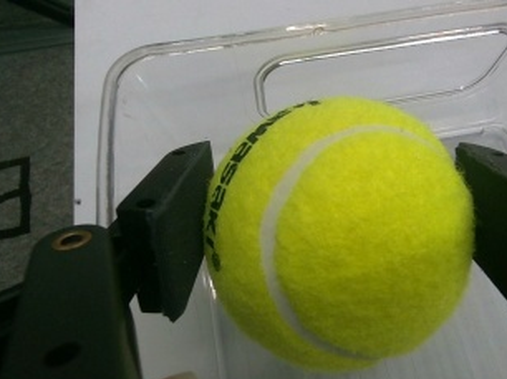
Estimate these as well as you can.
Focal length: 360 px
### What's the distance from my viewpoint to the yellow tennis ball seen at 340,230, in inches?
2.3 inches.

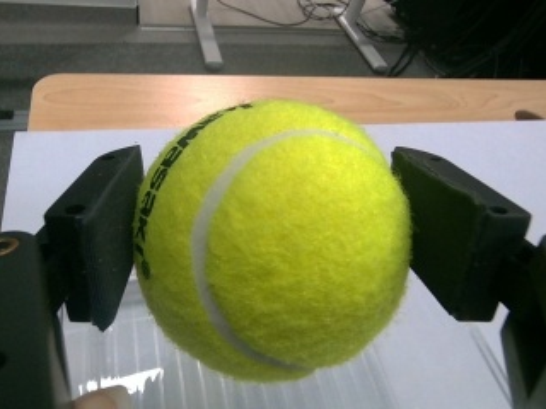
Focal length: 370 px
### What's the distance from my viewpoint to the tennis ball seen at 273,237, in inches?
2.3 inches.

